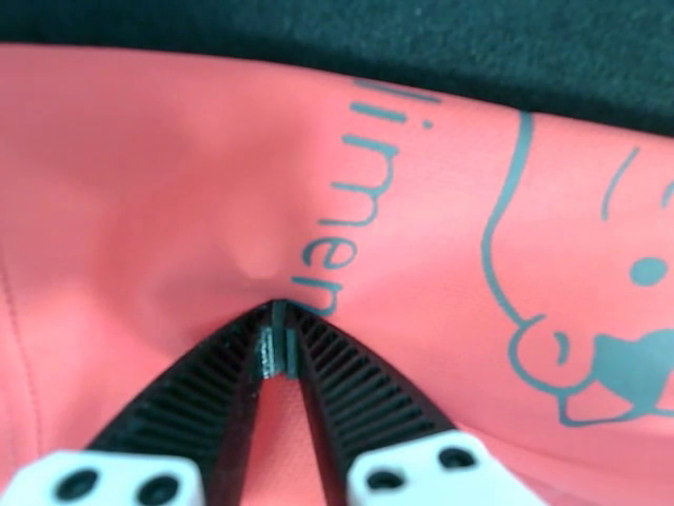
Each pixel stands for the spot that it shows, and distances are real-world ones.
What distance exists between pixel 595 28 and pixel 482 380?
9.0 cm

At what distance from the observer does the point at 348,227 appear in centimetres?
11.8

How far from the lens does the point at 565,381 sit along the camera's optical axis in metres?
0.132

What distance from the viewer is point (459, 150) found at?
115 mm

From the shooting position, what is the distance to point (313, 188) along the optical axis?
0.115m

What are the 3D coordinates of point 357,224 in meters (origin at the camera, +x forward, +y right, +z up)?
(0.118, 0.008, 0.006)

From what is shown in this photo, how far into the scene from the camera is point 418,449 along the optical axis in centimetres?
8.0

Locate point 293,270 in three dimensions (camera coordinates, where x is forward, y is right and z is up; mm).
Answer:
(122, -8, -6)

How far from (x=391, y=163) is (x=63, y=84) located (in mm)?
76

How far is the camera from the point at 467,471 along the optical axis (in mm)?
76

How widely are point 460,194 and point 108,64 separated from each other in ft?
0.284

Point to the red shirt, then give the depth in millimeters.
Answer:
(158,191), 116 millimeters

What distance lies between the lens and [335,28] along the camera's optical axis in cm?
11.0

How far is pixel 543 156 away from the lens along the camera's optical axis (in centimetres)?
11.6
